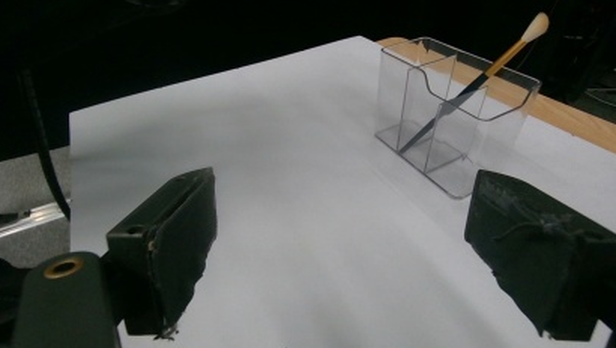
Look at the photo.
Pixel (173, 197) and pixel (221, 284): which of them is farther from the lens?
Pixel (221, 284)

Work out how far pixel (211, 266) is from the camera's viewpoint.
10.3 in

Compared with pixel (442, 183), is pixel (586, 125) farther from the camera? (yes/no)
Yes

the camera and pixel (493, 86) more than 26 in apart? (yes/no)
No

